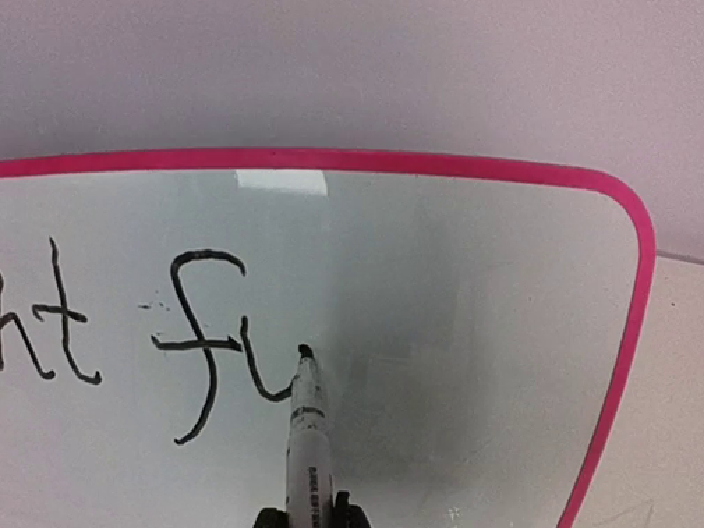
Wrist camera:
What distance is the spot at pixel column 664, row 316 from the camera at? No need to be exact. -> I'd estimate 0.43 metres.
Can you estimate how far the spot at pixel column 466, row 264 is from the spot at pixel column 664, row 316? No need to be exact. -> Roughly 0.43 metres in a straight line.
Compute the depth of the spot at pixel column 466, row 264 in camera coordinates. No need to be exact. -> 0.13 metres from the camera.
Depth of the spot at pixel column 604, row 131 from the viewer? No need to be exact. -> It's about 0.45 metres away.
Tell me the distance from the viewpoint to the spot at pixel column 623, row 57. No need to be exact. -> It's about 0.39 metres away.
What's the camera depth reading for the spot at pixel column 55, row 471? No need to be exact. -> Looks like 0.16 metres.
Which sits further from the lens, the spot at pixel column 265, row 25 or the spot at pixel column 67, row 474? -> The spot at pixel column 265, row 25.
